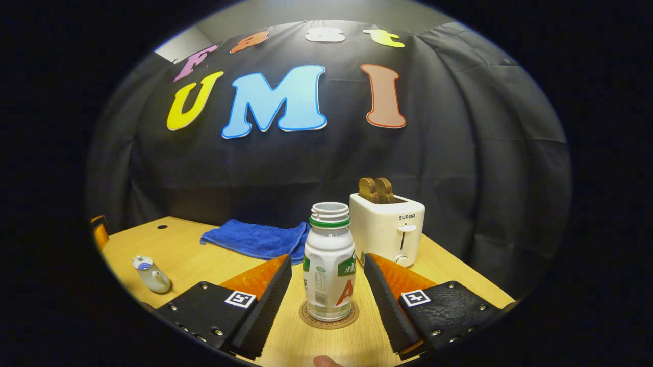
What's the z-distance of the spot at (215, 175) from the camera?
Looks like 46.3 cm.
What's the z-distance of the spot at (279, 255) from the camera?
Looks like 34.3 cm.
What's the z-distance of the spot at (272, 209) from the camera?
Looks like 49.4 cm.
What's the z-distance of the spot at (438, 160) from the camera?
Looks like 46.0 cm.
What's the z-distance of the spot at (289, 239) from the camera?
Looks like 40.4 cm.
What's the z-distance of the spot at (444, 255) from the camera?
Looks like 30.6 cm.
